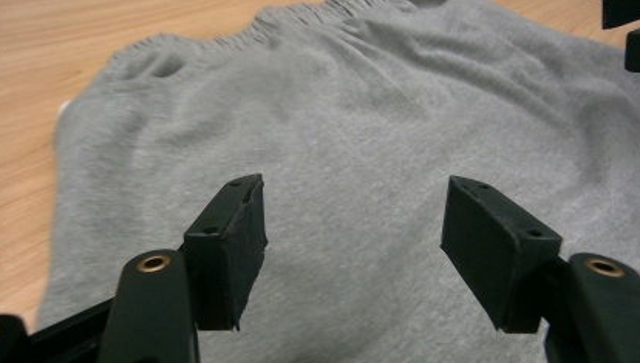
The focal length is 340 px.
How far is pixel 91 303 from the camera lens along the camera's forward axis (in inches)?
4.98

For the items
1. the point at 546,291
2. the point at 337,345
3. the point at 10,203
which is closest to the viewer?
the point at 546,291

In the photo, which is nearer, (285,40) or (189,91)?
(189,91)

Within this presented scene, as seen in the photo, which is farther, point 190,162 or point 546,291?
point 190,162

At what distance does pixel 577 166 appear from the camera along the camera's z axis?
21.3 cm

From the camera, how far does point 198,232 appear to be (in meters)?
0.07

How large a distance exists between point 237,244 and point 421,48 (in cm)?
24.2

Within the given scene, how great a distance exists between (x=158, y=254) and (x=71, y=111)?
14.3 centimetres

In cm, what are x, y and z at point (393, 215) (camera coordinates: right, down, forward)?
(3.9, 1.8, 17.9)

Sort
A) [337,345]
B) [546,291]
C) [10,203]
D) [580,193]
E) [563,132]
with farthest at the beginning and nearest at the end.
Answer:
1. [563,132]
2. [580,193]
3. [10,203]
4. [337,345]
5. [546,291]

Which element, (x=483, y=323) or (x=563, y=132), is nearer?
(x=483, y=323)

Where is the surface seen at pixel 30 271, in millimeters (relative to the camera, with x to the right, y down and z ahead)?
(-131, 40, 151)

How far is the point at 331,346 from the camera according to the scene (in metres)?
0.14

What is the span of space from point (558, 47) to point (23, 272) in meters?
0.39

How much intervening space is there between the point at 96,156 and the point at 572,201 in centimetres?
25.5

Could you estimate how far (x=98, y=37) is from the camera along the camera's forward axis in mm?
271

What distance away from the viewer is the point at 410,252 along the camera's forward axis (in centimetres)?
16.6

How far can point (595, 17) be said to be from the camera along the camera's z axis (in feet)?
1.17

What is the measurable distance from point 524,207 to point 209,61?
21.5cm

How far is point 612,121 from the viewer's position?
23.9 cm

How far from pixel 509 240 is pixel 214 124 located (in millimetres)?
164

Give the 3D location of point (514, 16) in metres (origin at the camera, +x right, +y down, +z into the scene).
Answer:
(0.175, -0.149, 0.299)

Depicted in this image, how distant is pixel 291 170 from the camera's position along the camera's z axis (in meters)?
0.19
